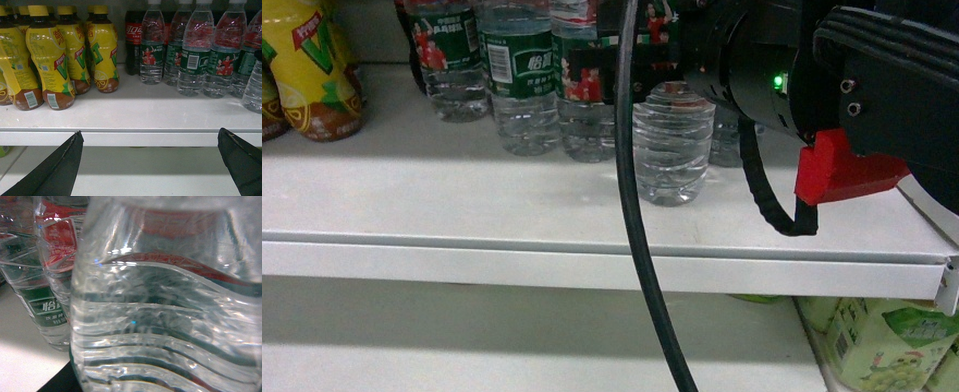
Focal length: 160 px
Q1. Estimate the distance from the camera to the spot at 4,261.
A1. I'd say 138 mm.

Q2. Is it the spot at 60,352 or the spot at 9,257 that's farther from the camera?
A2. The spot at 60,352 is the farther one.

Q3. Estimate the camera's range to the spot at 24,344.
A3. The spot at 24,344 sits about 237 mm away.

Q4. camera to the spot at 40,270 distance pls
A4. Roughly 140 mm.

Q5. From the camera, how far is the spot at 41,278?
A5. Looks like 146 mm.

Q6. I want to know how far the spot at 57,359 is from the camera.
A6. It's about 218 mm away.

